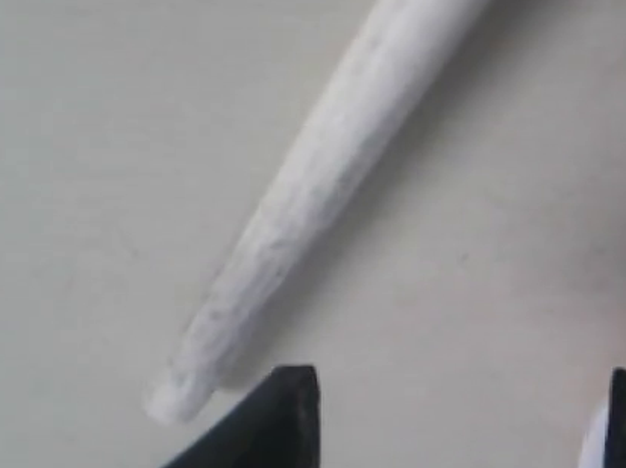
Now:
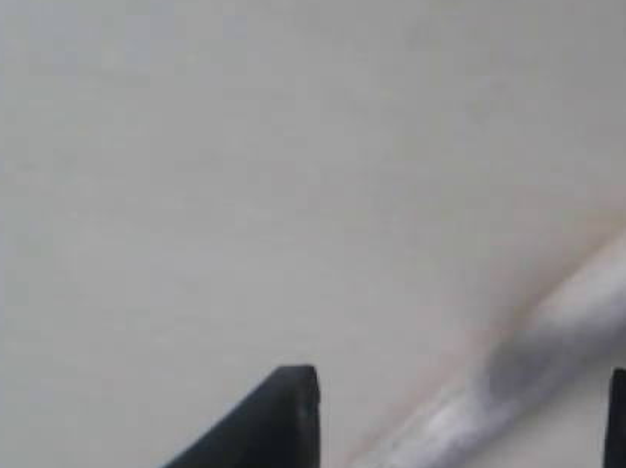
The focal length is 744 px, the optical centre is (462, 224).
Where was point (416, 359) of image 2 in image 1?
[218, 179]
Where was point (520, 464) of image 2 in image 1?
[357, 287]
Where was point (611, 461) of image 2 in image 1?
on the gripper
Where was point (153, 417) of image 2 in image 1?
out of view
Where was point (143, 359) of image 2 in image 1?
out of view
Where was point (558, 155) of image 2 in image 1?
out of view
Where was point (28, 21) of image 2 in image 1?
out of view
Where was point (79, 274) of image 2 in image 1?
out of view
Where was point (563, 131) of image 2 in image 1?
out of view
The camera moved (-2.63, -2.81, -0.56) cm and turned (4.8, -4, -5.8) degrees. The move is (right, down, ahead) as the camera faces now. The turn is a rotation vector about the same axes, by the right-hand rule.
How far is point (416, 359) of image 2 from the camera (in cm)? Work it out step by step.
Same point in image 1: (218, 179)
Lens distortion: small
Corrected for the turn = (218, 179) rotated by (-4.8, 4, 5.8) degrees = (277, 220)
Disparity in x = 277 − 416 = -139 px
Pixels from centre = 277 − 462 = -185 px
Depth = (focal length × move right − pixels from centre × move ahead) ÷ disparity = (744 × (-2.63) − (-185) × (-0.56)) ÷ (-139) = (-1956.72 − 103.6) ÷ (-139) = -2060.32 ÷ (-139) = 14.8 cm
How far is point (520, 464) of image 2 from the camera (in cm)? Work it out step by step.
Same point in image 1: (357, 287)
Lens distortion: small
Corrected for the turn = (357, 287) rotated by (-4.8, 4, 5.8) degrees = (400, 341)
Disparity in y = 341 − 464 = -123 px
Pixels from centre = 341 − 224 = 117 px
Depth = (focal length × move down − pixels from centre × move ahead) ÷ disparity = (744 × (-2.81) − 117 × (-0.56)) ÷ (-123) = (-2090.64 − (-65.52)) ÷ (-123) = -2025.12 ÷ (-123) = 16.5 cm
